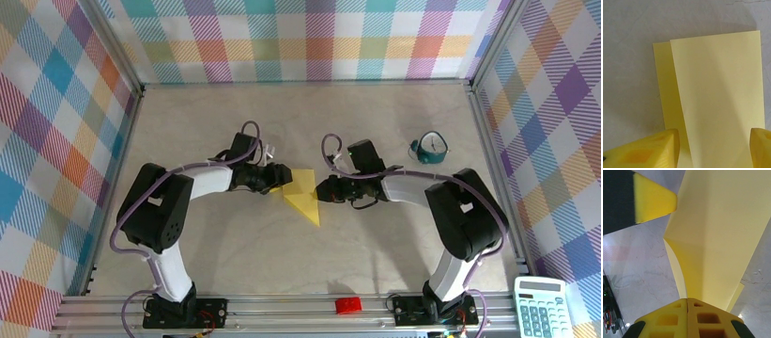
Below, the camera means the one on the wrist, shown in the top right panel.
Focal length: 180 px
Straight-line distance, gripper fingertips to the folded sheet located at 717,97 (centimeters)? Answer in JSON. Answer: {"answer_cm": 3.1}
